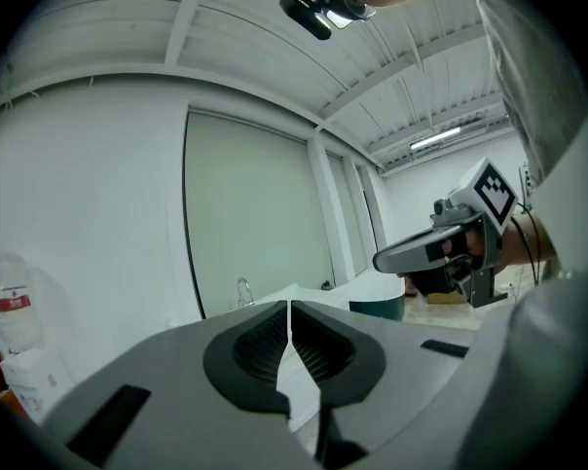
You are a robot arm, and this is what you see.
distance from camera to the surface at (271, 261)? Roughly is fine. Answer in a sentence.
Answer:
The camera is separated from the surface at (271, 261) by 1.27 m.
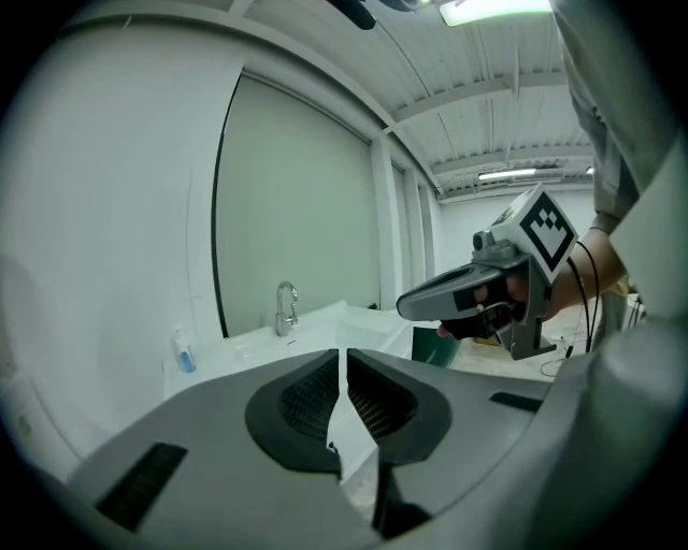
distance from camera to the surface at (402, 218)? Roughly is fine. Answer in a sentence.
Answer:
The camera is separated from the surface at (402, 218) by 2.28 m.
